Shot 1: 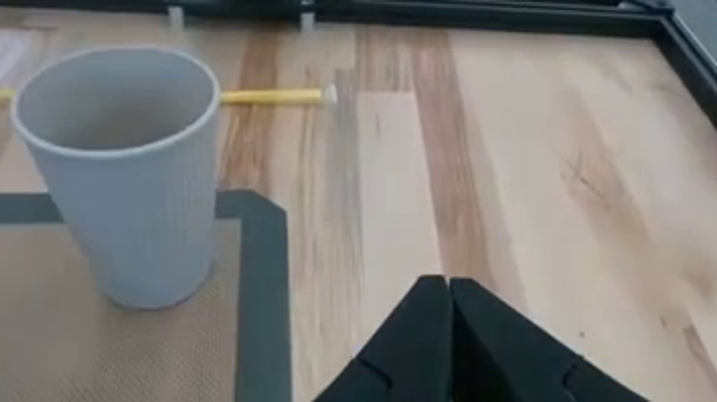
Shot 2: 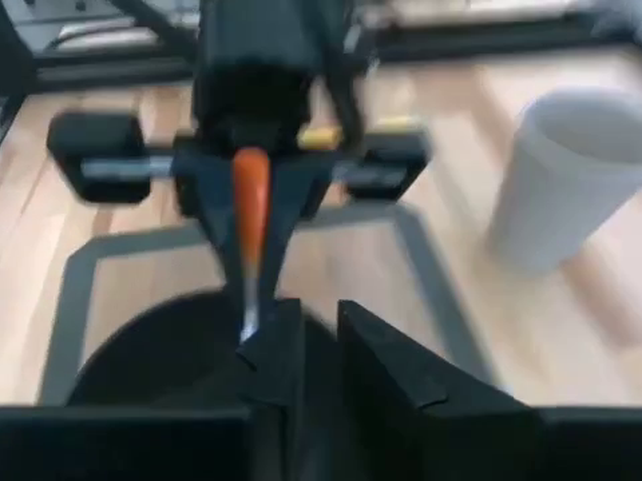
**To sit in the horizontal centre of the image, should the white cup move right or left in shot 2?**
left

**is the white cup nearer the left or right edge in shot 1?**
left

